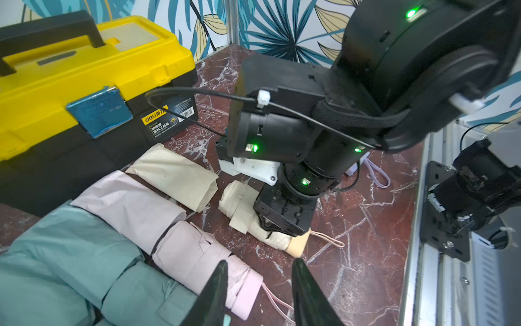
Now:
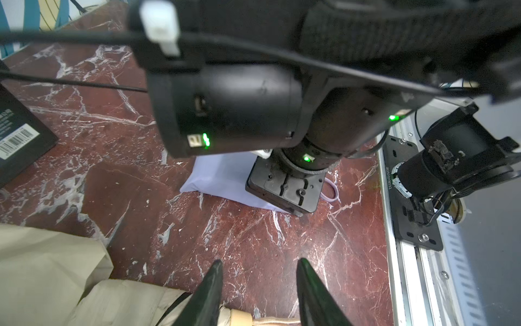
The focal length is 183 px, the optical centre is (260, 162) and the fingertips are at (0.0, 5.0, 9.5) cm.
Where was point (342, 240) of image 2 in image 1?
[369, 224]
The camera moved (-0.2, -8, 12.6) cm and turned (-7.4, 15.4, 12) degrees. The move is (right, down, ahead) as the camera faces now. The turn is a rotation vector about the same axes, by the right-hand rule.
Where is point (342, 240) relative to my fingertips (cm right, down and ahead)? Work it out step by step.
In image 1: (369, 224)
Lens distortion: small
Corrected for the turn = (369, 224) rotated by (7.4, -15.4, -12) degrees = (315, 177)
Disparity in y = 177 - 240 = -63 px
Pixels from centre = 177 - 162 = 15 px
Depth = (focal length · move down - pixels from centre · move ahead) / disparity = (183 · (-8) - 15 · 12.6) / (-63) = (-1464 - 189) / (-63) = -1653 / (-63) = 26.2 cm
Right of the camera ≈ 11.9 cm
Down from the camera ≈ 10.5 cm
Offset = (right, down, depth) - fingertips = (11.9, 10.5, 26.2) - (0.0, 5.0, 9.5) = (11.9, 5.5, 16.7) cm
If I closed now, would that point be between the fingertips? no
